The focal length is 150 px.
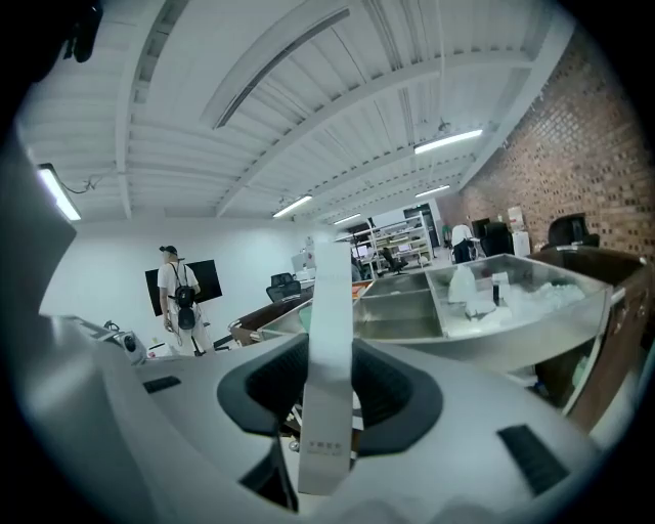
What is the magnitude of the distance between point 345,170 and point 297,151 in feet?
4.171

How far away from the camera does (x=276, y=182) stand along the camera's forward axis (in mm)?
2859

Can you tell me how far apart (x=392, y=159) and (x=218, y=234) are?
398.9 cm

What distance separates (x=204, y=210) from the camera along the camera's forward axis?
2798mm

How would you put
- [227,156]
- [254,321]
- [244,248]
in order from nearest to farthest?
1. [254,321]
2. [227,156]
3. [244,248]

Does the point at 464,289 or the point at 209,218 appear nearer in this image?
the point at 464,289

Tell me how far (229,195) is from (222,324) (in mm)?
2584

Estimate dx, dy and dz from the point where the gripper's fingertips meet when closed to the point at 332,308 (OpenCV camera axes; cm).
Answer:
(1.0, -1.5, 0.6)

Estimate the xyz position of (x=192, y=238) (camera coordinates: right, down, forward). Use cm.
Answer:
(-276.3, -38.3, 251.6)

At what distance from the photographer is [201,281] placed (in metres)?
2.338

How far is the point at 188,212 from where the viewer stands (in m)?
2.511

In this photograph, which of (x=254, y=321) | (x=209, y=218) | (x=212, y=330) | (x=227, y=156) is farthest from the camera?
(x=209, y=218)

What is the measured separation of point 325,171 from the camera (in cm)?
289.1

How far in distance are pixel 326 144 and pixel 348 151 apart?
1.563ft

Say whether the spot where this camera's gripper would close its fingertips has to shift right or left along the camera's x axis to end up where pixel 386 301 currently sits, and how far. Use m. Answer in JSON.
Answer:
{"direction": "right", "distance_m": 0.172}

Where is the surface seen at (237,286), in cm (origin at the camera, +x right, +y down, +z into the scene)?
(-203.1, 63.7, 312.2)

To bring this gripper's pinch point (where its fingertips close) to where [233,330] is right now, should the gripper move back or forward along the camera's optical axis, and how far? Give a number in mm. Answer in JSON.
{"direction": "forward", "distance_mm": 369}

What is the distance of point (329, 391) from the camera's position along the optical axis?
8.6cm

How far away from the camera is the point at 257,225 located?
3.868 metres

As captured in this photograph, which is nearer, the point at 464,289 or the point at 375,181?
the point at 464,289

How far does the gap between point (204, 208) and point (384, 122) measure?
383.9 cm

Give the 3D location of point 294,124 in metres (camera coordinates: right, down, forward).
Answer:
(-0.423, -1.654, 1.521)

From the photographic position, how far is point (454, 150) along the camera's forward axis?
2.354 meters

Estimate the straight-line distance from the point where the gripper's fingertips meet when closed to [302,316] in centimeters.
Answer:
30.7

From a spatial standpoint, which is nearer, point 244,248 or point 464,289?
point 464,289

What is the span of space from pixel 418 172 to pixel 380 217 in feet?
5.664

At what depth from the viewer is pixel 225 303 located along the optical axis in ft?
9.158
